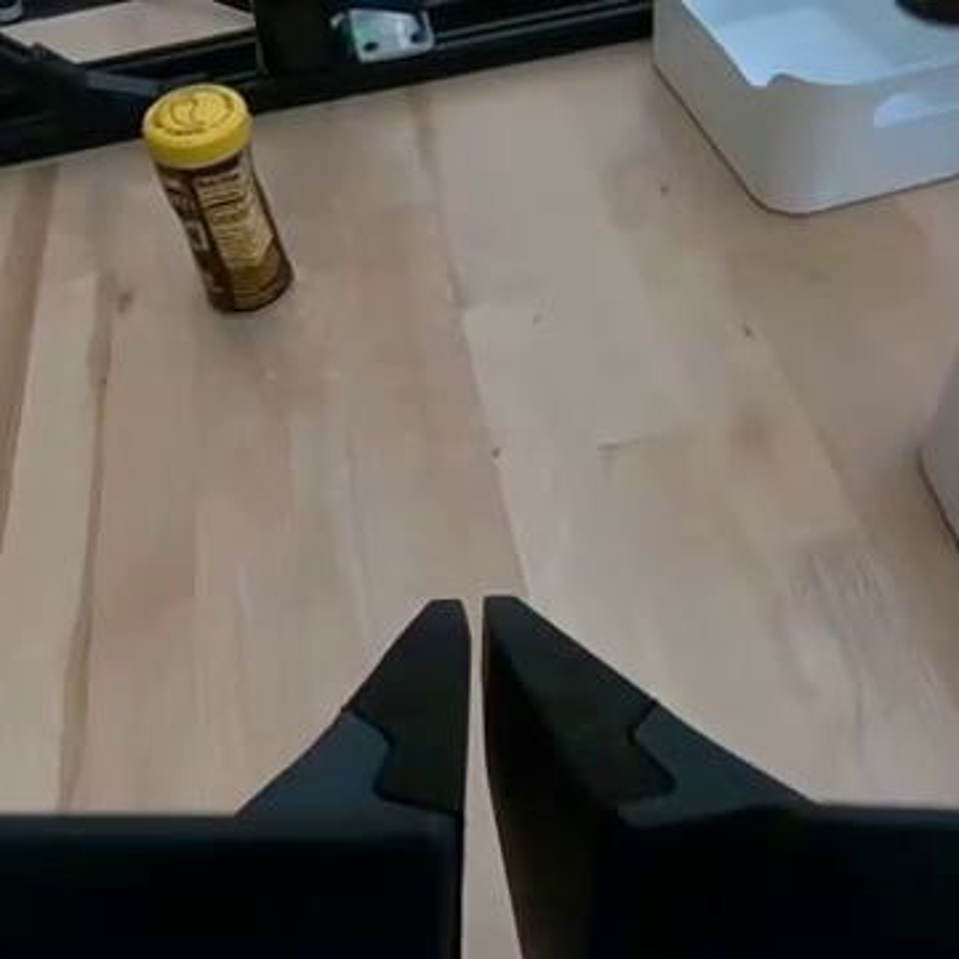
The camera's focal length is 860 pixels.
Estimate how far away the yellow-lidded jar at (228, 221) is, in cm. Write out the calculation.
True size: about 11.1 cm
Endpoints: (185, 90), (257, 307)
Apparent size = sqrt((257 - 185)^2 + (307 - 90)^2) = 229 px
Distance from the camera = focal length * true size / apparent size = 860 * 11.1 / 229 = 41.7 cm
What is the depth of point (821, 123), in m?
0.403
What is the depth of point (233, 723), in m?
0.341
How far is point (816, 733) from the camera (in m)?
0.310
